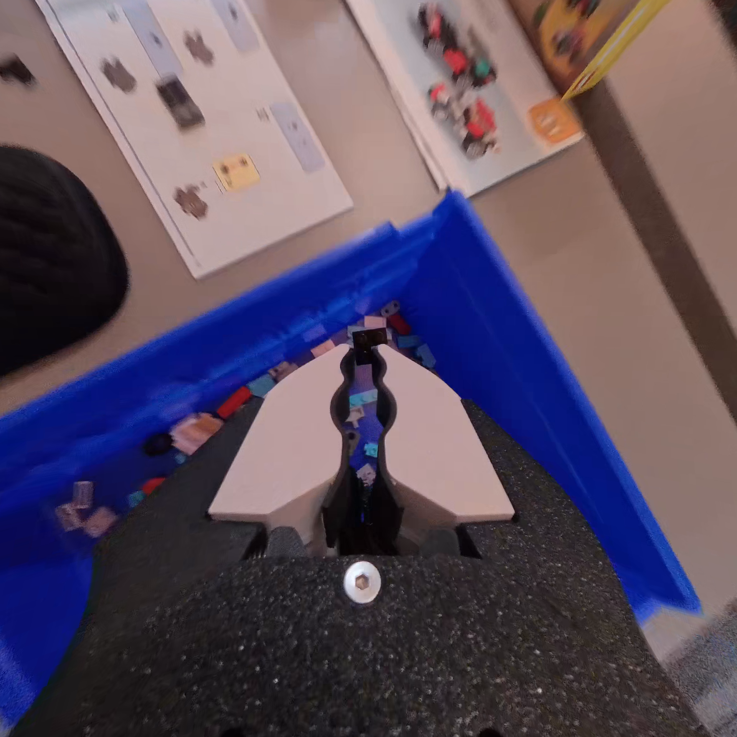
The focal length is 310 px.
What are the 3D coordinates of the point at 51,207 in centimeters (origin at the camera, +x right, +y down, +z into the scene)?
(-18.8, -9.6, 18.4)

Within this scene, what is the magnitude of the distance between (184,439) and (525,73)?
15.25 inches

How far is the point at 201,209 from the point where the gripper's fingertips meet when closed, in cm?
16.8

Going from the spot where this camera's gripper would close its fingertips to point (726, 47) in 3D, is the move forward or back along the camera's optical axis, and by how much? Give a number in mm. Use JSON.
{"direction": "forward", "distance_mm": 153}

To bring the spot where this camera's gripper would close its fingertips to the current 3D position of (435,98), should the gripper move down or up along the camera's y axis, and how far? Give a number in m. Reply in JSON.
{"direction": "up", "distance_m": 0.206}

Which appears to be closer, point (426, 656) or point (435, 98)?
point (426, 656)

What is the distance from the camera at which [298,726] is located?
0.122 feet

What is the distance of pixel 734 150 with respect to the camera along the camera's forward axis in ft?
0.956

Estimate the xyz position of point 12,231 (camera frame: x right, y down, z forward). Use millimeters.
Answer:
(-207, -79, 179)

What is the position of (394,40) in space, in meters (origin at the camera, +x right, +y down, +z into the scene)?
(0.021, -0.257, 0.242)

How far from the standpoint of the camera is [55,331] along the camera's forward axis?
0.184m

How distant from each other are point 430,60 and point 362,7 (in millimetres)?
64

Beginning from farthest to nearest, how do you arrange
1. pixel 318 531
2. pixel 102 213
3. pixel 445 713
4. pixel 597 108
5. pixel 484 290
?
pixel 597 108, pixel 102 213, pixel 484 290, pixel 318 531, pixel 445 713

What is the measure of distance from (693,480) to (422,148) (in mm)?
355

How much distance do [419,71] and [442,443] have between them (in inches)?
11.92

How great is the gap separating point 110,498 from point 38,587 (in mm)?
48

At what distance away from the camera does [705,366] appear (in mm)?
271

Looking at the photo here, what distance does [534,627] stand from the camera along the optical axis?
0.045m

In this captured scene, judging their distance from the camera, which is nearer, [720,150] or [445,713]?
[445,713]

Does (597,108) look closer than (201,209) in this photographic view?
No

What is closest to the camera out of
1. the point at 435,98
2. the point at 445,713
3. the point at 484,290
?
the point at 445,713

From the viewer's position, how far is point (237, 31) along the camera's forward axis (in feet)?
0.740

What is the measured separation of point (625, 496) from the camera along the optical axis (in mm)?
138

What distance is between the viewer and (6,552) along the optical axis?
0.161m

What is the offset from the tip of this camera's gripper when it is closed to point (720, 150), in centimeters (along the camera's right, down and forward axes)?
(33.0, -19.6, 14.4)

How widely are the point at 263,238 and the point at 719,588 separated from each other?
46.3cm

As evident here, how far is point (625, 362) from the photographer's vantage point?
260 mm
